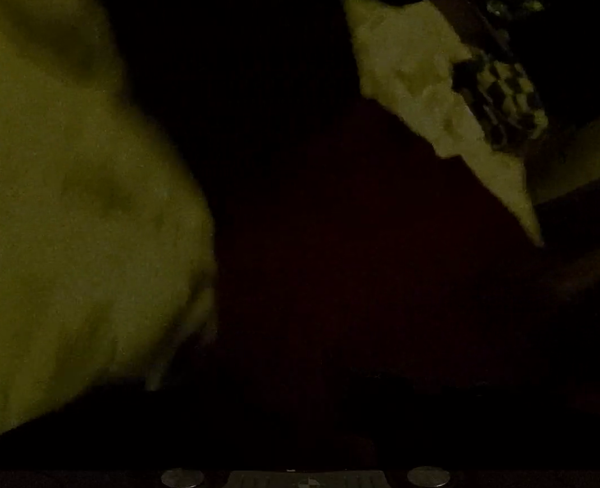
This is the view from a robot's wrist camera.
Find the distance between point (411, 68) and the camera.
0.69 metres

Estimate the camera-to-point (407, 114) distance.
0.54 metres

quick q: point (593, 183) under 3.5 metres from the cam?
Yes

